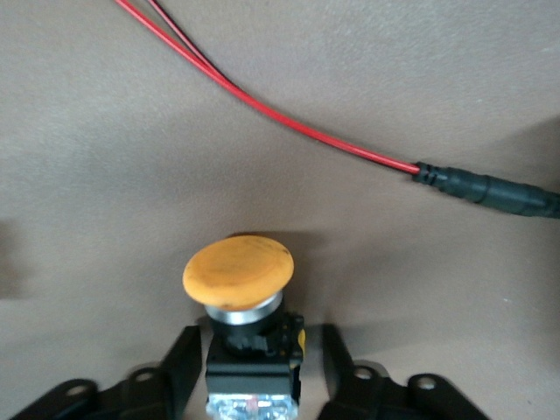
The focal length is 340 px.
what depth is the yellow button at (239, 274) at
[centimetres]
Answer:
Roughly 11.2 centimetres
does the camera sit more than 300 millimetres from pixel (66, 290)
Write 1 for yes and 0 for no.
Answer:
0
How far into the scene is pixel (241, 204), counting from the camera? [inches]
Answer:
Roughly 5.2 inches
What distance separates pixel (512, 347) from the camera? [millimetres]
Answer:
Roughly 146 millimetres
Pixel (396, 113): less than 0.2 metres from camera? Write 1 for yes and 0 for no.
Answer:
1
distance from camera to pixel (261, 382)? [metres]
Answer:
Roughly 0.121 metres
